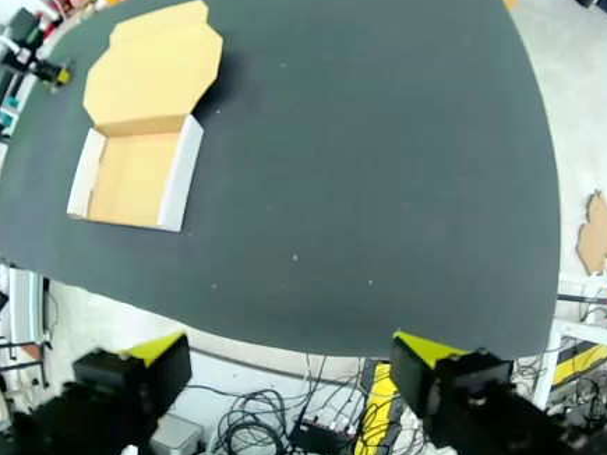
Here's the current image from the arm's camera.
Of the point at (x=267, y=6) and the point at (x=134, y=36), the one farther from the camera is the point at (x=267, y=6).
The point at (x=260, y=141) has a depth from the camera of 35 cm.
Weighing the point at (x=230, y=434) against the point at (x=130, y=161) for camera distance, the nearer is the point at (x=130, y=161).
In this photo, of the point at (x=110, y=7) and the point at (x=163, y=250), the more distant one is the point at (x=110, y=7).
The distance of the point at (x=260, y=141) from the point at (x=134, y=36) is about 28 cm.
